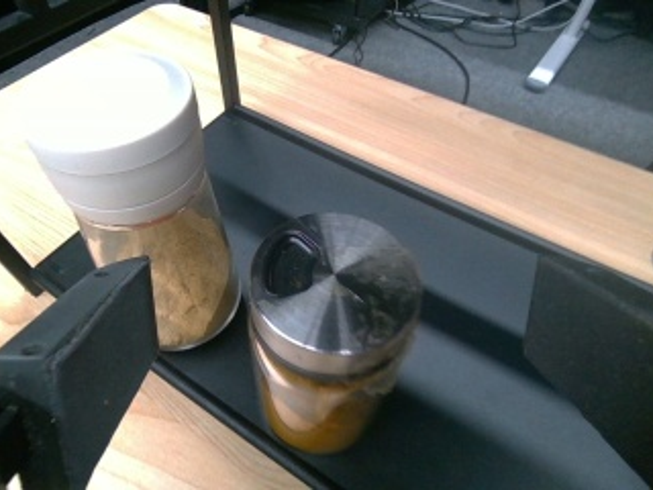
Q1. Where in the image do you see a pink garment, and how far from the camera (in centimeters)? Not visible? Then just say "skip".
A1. skip

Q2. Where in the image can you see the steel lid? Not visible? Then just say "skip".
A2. column 329, row 315

